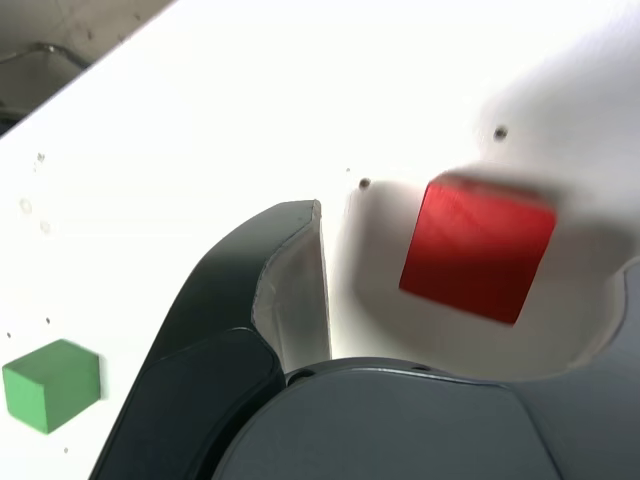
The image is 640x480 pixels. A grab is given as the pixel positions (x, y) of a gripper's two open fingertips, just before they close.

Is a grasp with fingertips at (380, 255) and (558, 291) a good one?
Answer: Yes

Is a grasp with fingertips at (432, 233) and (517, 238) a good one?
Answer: No

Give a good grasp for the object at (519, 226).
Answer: [[396, 212], [560, 259]]

